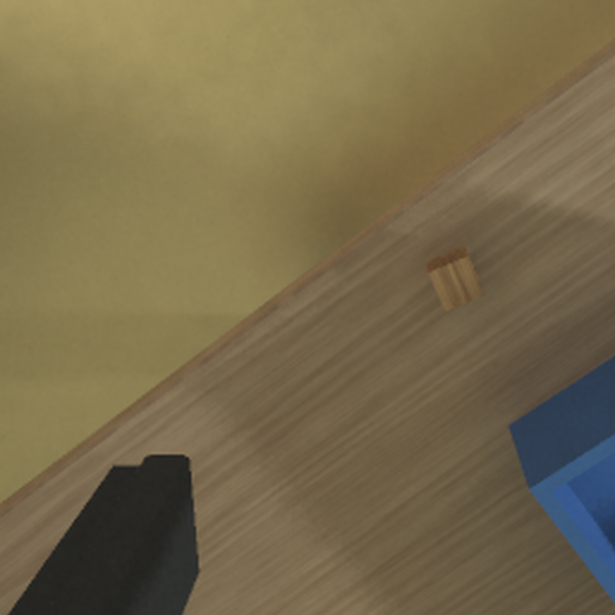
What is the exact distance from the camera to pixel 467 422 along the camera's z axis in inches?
14.65

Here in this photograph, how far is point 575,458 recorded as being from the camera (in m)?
0.31

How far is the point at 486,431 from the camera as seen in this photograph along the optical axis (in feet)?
1.22

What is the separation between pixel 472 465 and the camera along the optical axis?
379 millimetres

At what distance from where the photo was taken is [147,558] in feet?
0.39

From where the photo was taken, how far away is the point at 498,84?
1.09 metres

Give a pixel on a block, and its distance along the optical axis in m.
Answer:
(455, 278), 0.331 m

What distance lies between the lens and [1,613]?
430 mm
